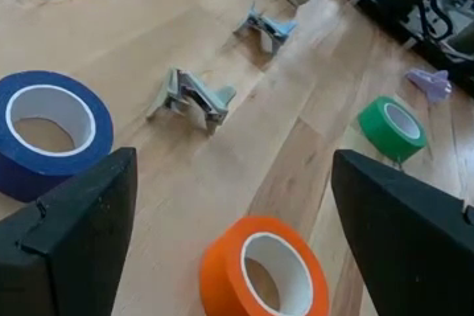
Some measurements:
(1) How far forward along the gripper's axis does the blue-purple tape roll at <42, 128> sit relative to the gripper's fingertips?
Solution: Still 0.110 meters.
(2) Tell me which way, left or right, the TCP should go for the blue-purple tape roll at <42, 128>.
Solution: Left, that's it.
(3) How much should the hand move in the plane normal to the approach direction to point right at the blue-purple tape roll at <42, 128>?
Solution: You'd move 0.092 meters to the left and 0.036 meters down.
